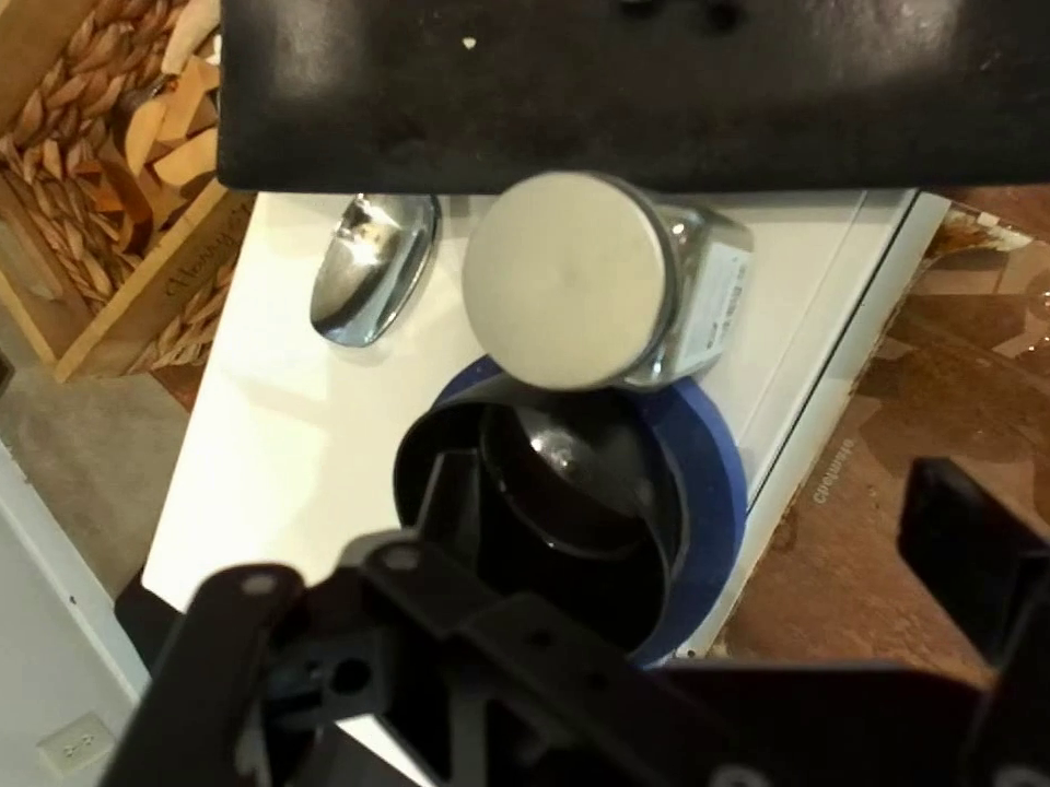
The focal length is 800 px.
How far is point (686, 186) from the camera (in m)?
0.23
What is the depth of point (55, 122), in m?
0.56
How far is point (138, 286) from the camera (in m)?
0.47
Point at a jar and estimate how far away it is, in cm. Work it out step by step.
Pixel: (568, 283)
Edge pixels: (576, 389), (627, 184)
Size in pixels = √((627 − 576)² + (389 − 184)²) = 211 px
Real size ≈ 3.9 cm
Distance = focal length × real size / size in pixels = 800 × 3.9 / 211 = 14.8 cm
